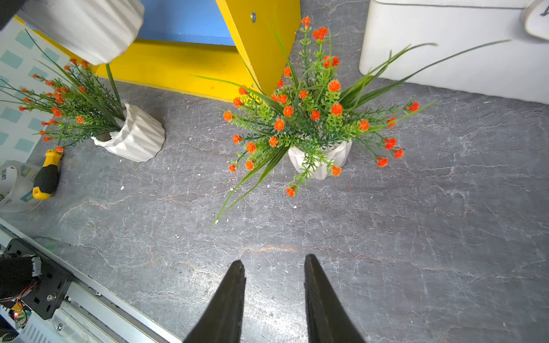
### To aim the TCP right at the blue board at (178, 20), is that up or down in the image?
up

### What forward advance puts the fingertips level with the pot at (136, 143)? [millimetres] Number only.
260

### On which side, left or right, of the fingers is the pot at (136, 143)?
left

### Left or right: where is the blue board at (178, 20) relative to the jaws?
left

### Tell me how much farther the gripper must advance to line up with the blue board at (178, 20). [millimetres] Number only.
256

